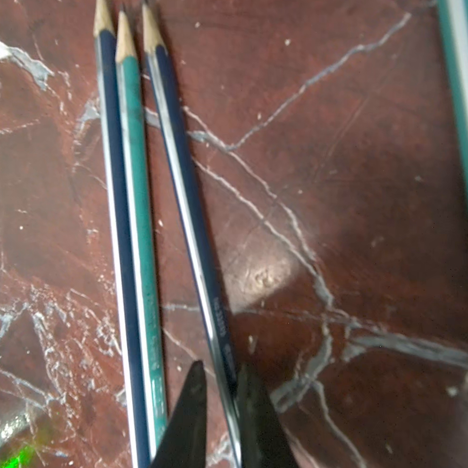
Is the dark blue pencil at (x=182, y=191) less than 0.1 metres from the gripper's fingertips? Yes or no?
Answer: yes
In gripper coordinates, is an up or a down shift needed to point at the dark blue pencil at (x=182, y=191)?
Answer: up
